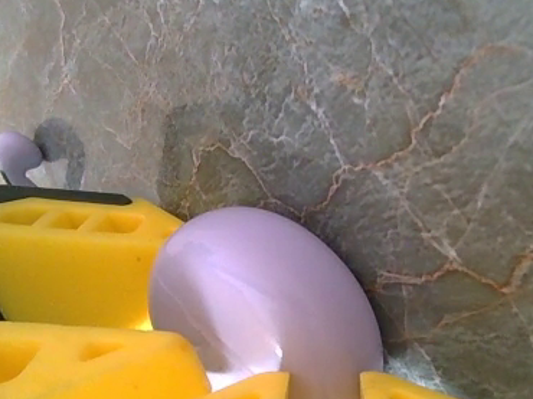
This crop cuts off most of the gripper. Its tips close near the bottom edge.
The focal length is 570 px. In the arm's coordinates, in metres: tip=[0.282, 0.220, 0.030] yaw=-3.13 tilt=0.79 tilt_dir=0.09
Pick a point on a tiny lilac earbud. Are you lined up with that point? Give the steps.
Tiny lilac earbud: pixel (18, 151)
Going straight down, the gripper lands at: (327, 397)
Gap right in the image: about -0.145 m
Gap up in the image: about -0.004 m
Image right, in the arm's axes = (cos(yaw), sin(yaw)) = (cos(-3.13), sin(-3.13)) = (-1.000, -0.012)
Image up, in the arm's axes = (-sin(yaw), cos(yaw)) = (0.012, -1.000)
Move = gap right * image right + gap up * image up = -0.145 * (-1.000, -0.012) + (-0.004) * (0.012, -1.000) = (0.145, 0.006) m
Goal = tip + move = (0.282, 0.220) + (0.145, 0.006) = (0.427, 0.226) m
Length of the move = sqrt(0.145^2 + 0.006^2) = 0.145 m
Lined up (within 0.02 m)? 0.145 >= 0.02, so no
